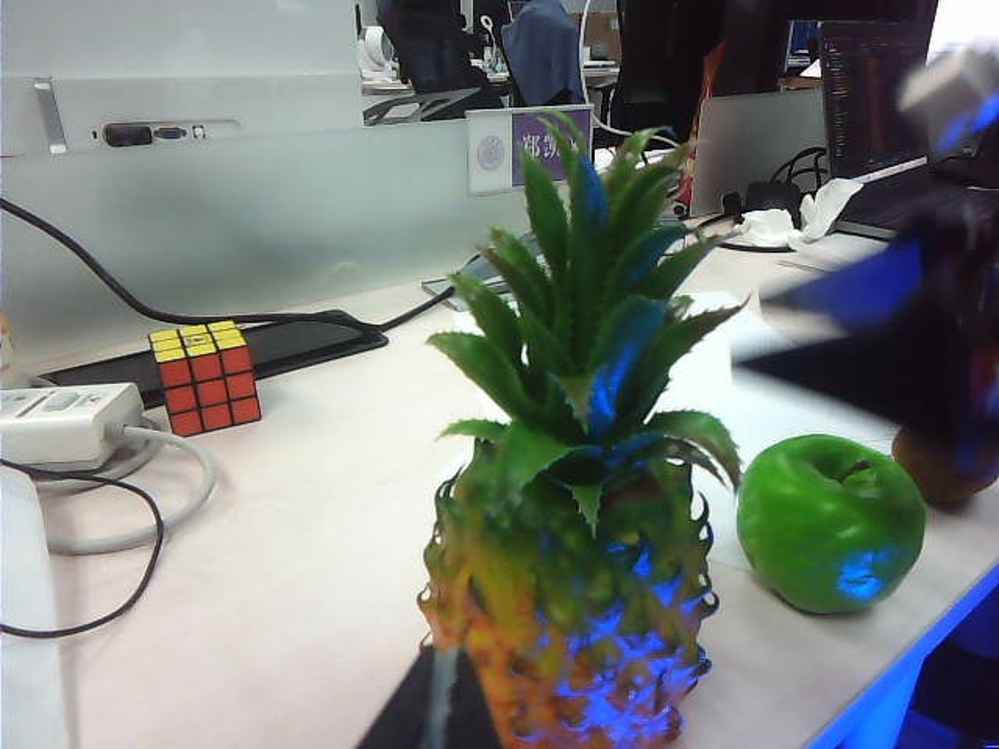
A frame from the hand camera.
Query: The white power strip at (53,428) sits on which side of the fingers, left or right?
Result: left
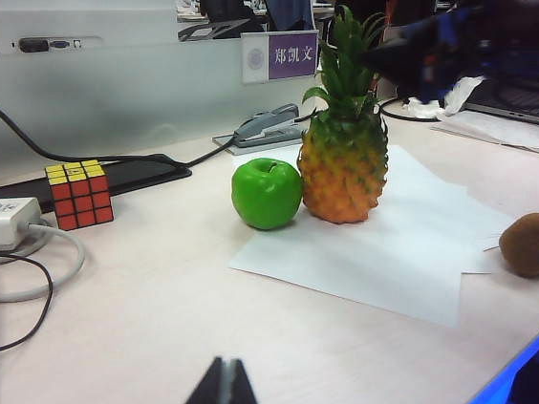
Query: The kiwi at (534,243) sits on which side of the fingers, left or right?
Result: right
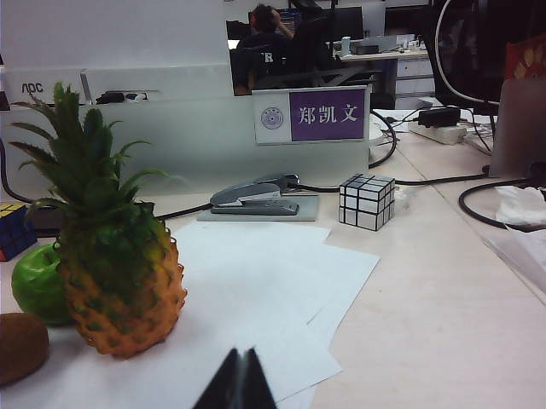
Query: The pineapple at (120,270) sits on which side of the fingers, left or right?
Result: left
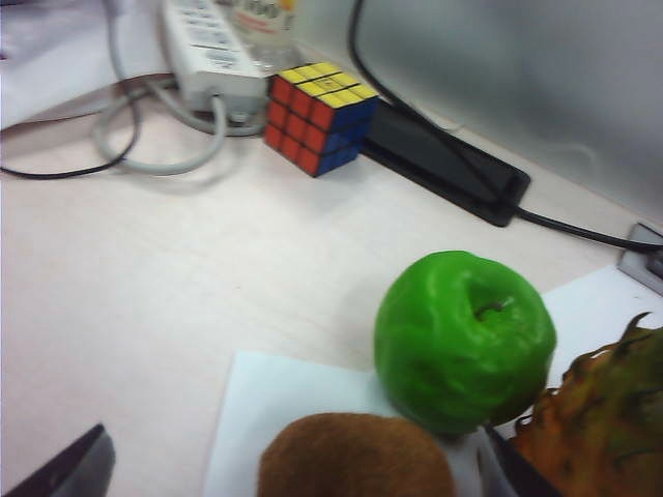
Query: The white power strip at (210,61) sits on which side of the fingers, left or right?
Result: left
